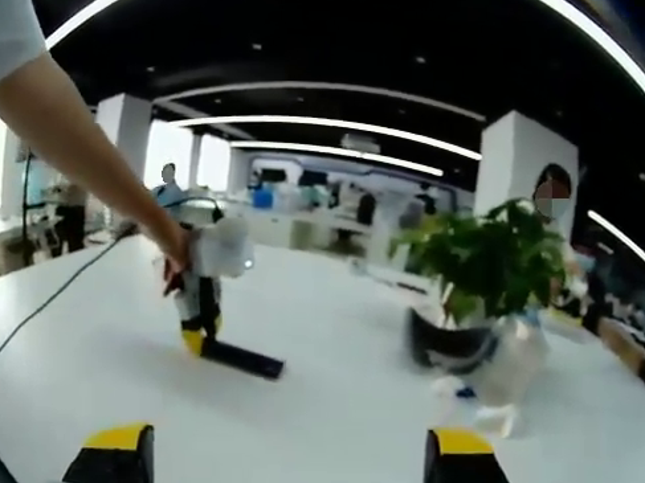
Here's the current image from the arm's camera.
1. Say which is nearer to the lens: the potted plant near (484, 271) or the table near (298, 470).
The table.
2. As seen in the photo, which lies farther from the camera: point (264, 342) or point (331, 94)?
Point (331, 94).
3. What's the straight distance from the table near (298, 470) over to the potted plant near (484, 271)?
About 0.417 meters.
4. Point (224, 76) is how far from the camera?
About 3.180 meters.
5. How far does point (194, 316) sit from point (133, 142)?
About 4.509 meters.
